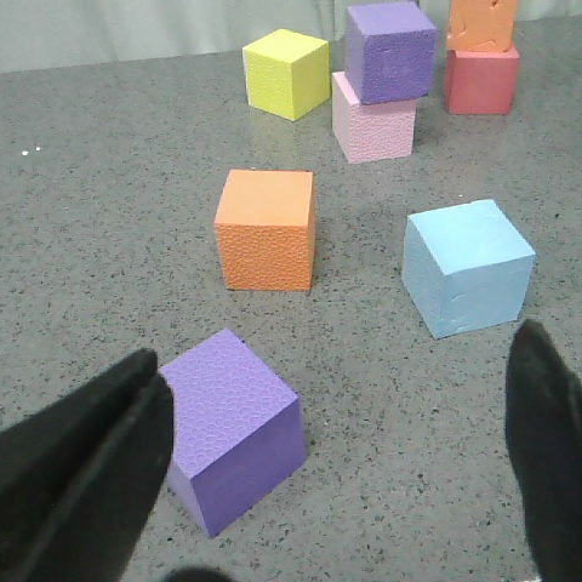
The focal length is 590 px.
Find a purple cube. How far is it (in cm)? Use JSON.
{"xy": [228, 431], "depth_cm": 26.7}
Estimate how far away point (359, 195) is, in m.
0.50
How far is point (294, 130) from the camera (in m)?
0.58
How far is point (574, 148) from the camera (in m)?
0.56
